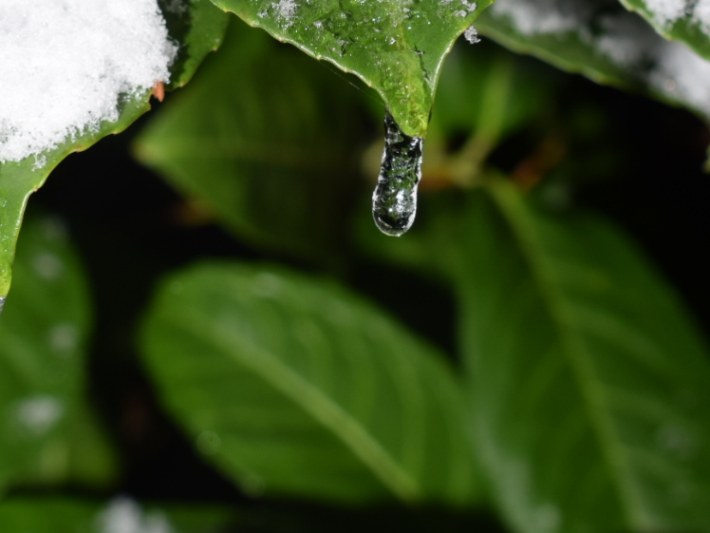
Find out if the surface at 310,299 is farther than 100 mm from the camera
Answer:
yes
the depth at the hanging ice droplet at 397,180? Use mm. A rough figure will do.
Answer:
140 mm
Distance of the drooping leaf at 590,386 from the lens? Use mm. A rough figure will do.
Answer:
230 mm
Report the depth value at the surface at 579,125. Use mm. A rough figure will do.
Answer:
275 mm
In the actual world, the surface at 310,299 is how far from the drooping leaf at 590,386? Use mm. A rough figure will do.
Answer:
48 mm
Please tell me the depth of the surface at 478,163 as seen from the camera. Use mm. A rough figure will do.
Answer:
264 mm
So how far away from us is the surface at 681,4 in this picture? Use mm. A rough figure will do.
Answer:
145 mm
